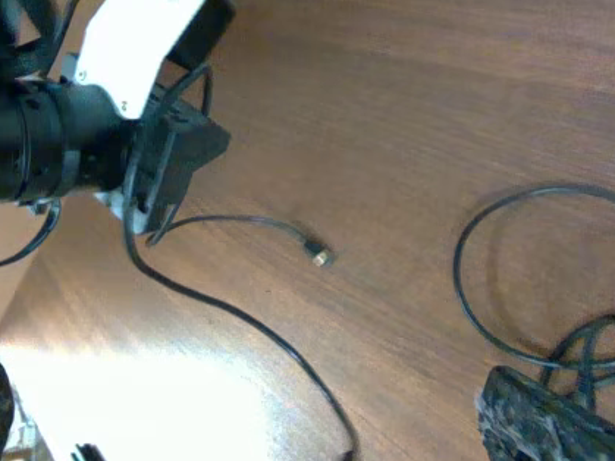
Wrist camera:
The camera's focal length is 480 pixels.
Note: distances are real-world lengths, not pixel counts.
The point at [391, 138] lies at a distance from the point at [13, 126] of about 15.3 in.
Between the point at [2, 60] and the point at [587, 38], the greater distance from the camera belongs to the point at [587, 38].
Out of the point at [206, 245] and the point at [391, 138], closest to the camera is the point at [391, 138].
